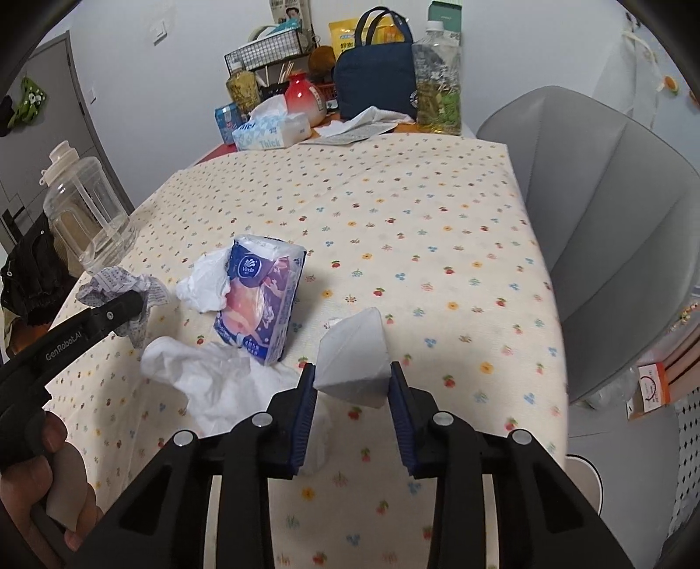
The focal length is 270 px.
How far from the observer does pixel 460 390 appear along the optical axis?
139 mm

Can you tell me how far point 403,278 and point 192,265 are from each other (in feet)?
0.71

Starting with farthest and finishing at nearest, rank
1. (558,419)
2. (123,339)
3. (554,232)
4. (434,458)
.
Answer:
(554,232) → (123,339) → (558,419) → (434,458)

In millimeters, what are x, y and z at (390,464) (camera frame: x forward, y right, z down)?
(120, 21, 85)

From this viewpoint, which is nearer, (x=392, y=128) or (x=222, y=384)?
(x=222, y=384)

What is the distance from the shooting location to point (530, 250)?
0.664 feet

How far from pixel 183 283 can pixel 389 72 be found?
0.53 metres

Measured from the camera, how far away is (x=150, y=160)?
951mm

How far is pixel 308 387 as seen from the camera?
0.10 metres

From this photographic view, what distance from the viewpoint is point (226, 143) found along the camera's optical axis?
557 millimetres

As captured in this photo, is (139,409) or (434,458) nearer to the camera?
(434,458)

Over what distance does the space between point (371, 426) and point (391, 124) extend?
1.723ft

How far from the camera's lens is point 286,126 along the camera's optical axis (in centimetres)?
40.2

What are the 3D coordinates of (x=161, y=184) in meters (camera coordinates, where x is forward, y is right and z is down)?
(1.065, -0.991, -0.612)

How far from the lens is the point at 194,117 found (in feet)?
2.55

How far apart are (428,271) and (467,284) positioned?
0.03 m

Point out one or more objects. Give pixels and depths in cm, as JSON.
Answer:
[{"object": "blue-and-pink tissue packet", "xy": [260, 298], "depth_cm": 14.9}, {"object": "folded white paper wedge", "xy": [355, 359], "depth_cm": 11.1}]

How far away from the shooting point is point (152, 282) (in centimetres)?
17.2
